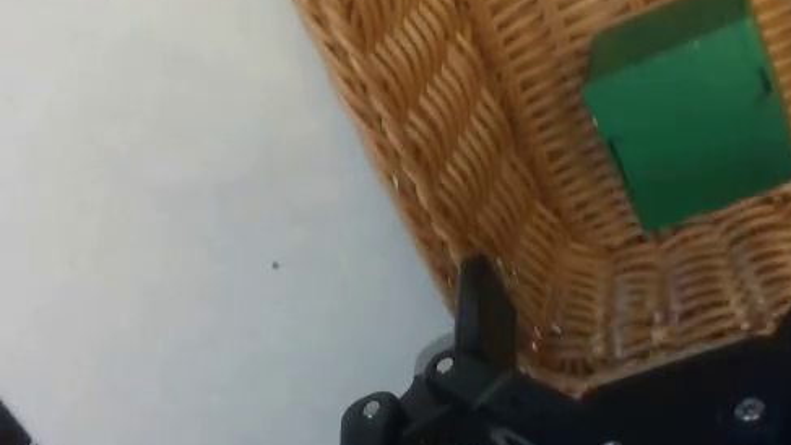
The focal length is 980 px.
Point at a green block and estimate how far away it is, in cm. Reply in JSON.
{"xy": [684, 99], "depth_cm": 27.3}
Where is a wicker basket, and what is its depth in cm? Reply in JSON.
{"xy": [452, 41], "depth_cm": 31.6}
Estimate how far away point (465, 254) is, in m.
0.316
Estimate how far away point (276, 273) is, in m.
0.401
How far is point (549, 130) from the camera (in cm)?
34.0
